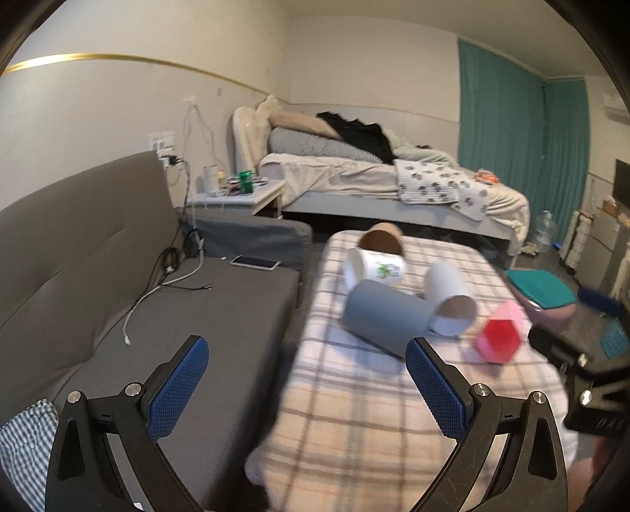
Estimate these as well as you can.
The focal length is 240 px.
The 3D distance between the spot at (x=145, y=208) and the spot at (x=198, y=202) comes to 15.7 inches.
A straight line from the spot at (x=414, y=344) to the spot at (x=97, y=301) would be 29.5 inches long.
The spot at (x=491, y=129) lies at roughly 80.5 inches from the camera.
